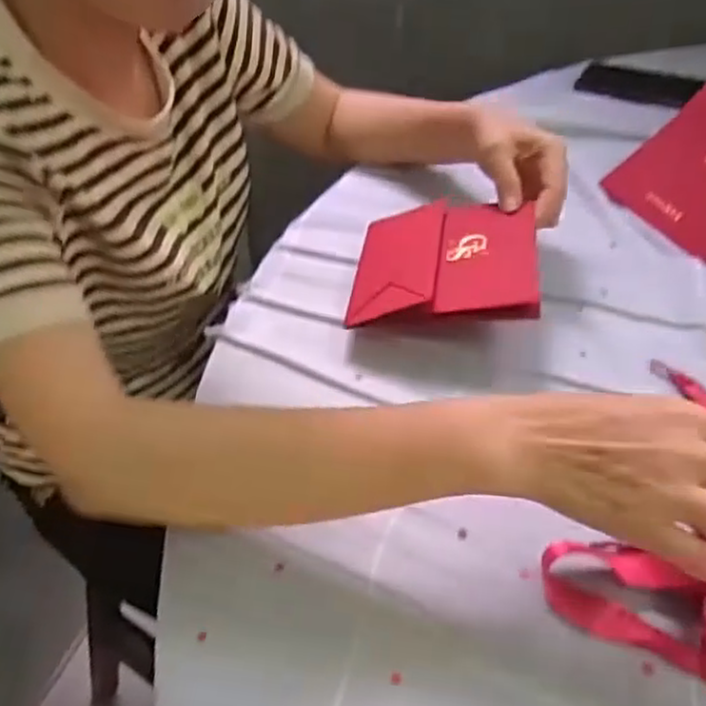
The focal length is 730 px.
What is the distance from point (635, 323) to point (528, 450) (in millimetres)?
239

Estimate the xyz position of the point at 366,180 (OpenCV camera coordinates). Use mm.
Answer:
(14, -172, 722)

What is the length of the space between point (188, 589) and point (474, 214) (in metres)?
0.353

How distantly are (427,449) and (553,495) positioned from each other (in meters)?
0.063

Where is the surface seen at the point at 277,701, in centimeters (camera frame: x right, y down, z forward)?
(-3.7, 17.2, 35.8)

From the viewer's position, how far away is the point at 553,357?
1.734ft

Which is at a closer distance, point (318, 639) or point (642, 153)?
point (318, 639)

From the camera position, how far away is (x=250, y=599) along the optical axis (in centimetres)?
39.7

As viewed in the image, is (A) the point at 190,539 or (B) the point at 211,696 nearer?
(B) the point at 211,696

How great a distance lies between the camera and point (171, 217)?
622 mm

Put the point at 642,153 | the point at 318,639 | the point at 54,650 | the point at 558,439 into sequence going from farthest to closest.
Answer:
1. the point at 54,650
2. the point at 642,153
3. the point at 318,639
4. the point at 558,439

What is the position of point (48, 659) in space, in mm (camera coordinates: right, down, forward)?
(-515, 518, 1227)

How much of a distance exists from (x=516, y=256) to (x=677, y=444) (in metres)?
0.234

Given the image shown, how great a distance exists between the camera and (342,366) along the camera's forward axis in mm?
524

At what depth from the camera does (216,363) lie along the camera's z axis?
53.1cm

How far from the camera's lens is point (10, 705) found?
118.6cm

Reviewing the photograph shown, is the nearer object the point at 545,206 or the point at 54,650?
the point at 545,206

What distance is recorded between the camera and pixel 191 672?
36.7 cm

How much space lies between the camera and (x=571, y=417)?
0.350 metres

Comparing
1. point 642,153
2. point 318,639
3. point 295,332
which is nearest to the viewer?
point 318,639

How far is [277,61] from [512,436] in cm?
48.7

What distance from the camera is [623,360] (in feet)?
1.717
